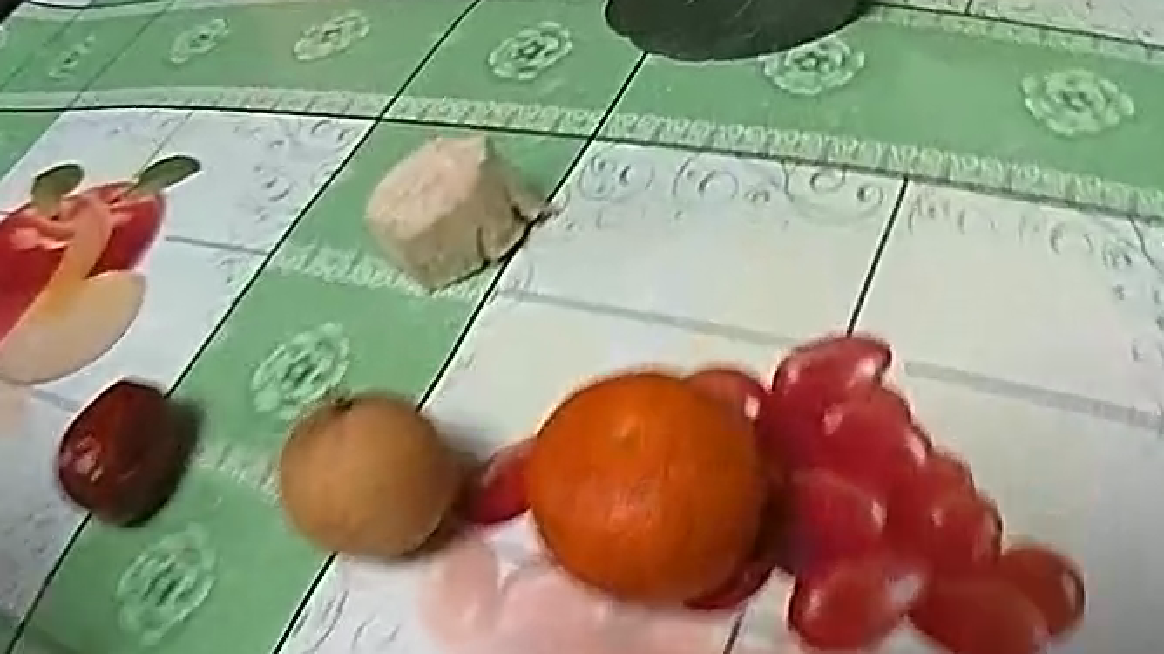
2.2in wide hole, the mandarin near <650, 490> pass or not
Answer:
yes
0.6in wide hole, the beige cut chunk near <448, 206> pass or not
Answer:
no
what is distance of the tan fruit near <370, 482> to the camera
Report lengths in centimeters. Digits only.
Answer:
15.0
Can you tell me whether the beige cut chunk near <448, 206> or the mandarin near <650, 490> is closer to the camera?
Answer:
mandarin
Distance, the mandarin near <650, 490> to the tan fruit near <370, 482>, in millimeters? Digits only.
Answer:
42
